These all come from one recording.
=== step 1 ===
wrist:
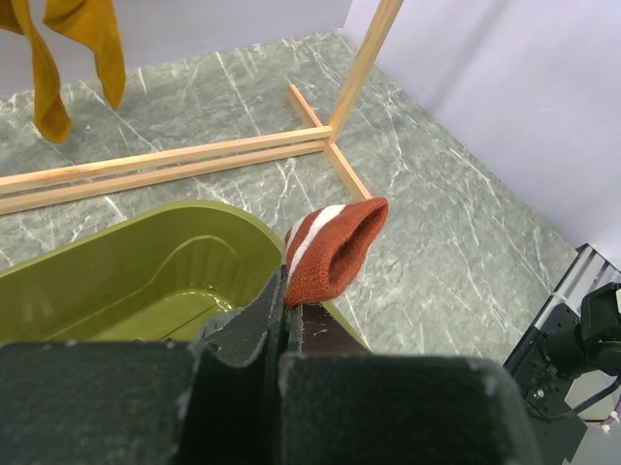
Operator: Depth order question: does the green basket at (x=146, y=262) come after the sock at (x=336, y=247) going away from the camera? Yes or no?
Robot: Yes
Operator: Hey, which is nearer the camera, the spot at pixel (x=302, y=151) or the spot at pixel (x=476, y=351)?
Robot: The spot at pixel (x=476, y=351) sits closer.
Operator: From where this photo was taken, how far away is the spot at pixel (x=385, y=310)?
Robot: I'd estimate 0.513 m.
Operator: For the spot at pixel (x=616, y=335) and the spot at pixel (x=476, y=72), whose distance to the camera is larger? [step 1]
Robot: The spot at pixel (x=476, y=72) is farther.
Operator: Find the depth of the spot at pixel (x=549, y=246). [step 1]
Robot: Close to 0.693 m.
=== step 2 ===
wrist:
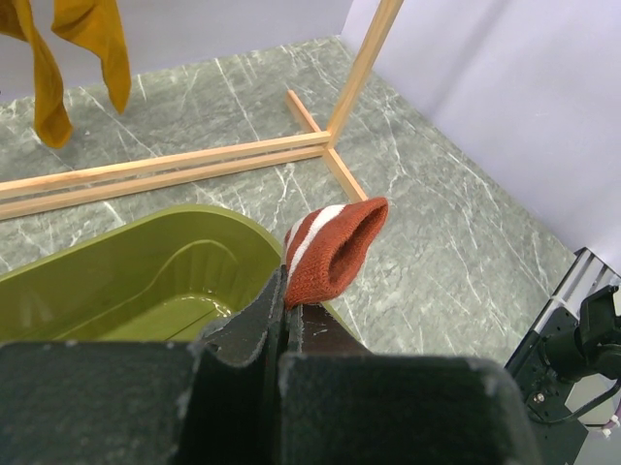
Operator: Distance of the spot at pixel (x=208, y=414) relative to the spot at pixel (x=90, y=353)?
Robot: The distance is about 0.015 m.
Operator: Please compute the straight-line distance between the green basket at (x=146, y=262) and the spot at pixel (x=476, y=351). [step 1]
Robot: My estimate is 0.443 m.
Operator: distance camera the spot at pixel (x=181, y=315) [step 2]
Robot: Somewhere near 0.406 m.
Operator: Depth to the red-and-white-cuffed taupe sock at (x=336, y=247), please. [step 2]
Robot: 0.111 m or so.
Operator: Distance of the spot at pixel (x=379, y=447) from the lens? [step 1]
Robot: It's 0.029 m away.
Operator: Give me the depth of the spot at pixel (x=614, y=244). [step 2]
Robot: 0.691 m.
